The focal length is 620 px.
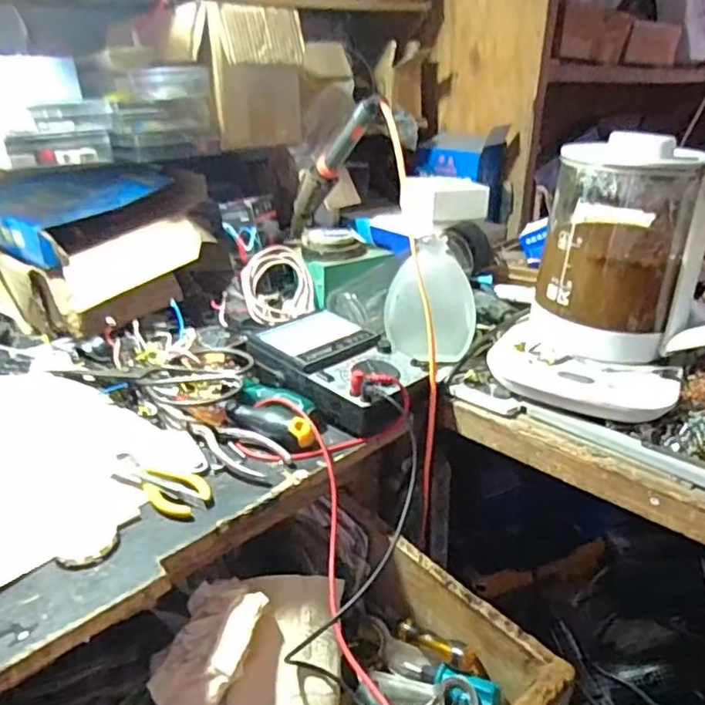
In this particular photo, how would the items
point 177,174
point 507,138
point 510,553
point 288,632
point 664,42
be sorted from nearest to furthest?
1. point 288,632
2. point 177,174
3. point 510,553
4. point 507,138
5. point 664,42

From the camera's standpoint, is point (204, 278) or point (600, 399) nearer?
point (600, 399)

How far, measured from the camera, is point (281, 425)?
540 millimetres

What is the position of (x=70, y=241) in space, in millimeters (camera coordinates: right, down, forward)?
(-338, -133, 740)

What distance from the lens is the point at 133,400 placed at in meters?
0.591

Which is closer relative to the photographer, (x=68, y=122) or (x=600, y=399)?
(x=600, y=399)

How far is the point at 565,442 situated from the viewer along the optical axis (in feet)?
1.757

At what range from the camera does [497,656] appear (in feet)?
1.623

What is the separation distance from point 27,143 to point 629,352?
0.627m

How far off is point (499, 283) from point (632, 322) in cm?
20.7

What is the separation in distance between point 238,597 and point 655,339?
1.430 feet

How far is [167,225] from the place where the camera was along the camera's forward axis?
0.738 metres

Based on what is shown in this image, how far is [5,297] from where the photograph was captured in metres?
0.762

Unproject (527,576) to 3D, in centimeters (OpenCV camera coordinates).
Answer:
(23.4, 30.0, 82.5)

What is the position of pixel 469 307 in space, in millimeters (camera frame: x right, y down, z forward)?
(120, -46, 632)

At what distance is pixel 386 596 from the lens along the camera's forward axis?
1.975 ft

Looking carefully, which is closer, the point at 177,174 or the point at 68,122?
the point at 68,122

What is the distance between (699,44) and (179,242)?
136.5cm

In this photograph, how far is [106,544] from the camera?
0.439 meters

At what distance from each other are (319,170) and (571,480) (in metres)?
0.429

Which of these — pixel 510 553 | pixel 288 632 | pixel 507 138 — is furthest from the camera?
pixel 507 138

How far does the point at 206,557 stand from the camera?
51.5 centimetres

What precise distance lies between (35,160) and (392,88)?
614 millimetres
